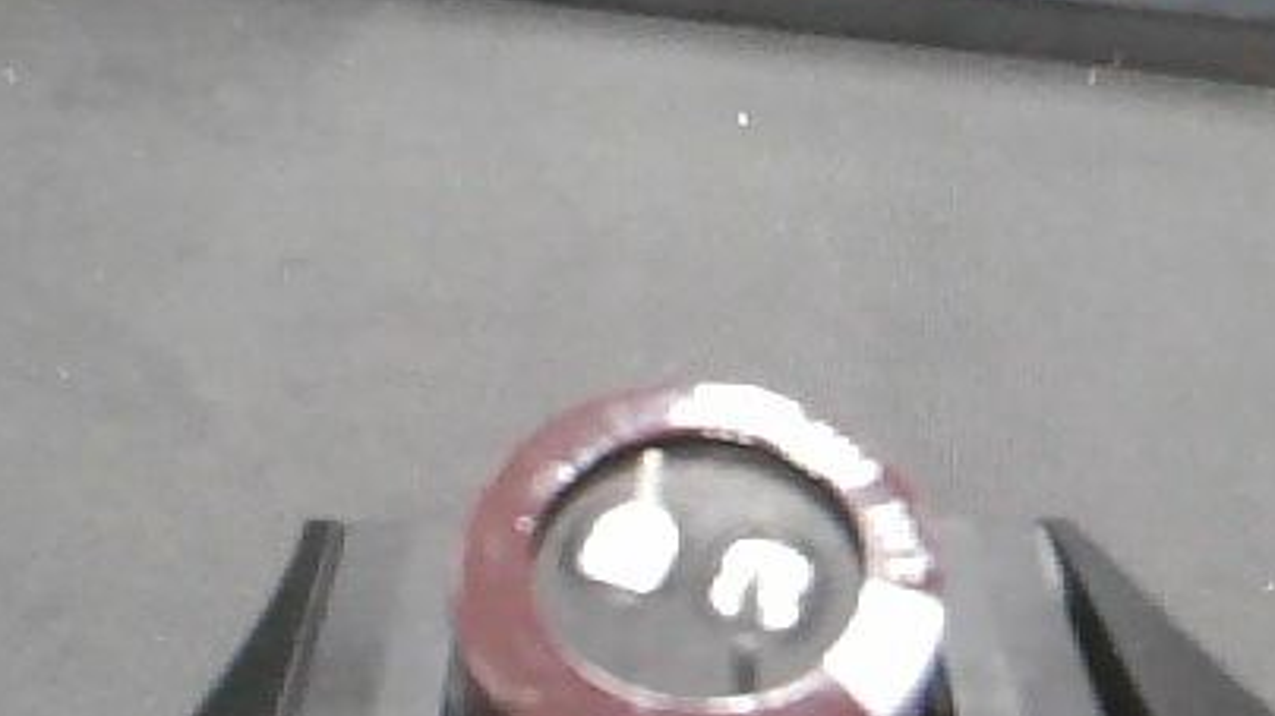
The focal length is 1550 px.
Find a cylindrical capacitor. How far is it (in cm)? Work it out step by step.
Position in the image: (699, 594)
Opposite edges: (465, 701), (923, 701)
Size in the image = 923 - 465 = 458 px
Actual size ≈ 2.6 cm
Distance = focal length * actual size / size in the image = 1550 * 2.6 / 458 = 8.8 cm
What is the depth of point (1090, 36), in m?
0.927
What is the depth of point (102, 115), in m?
0.848
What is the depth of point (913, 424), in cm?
65.5
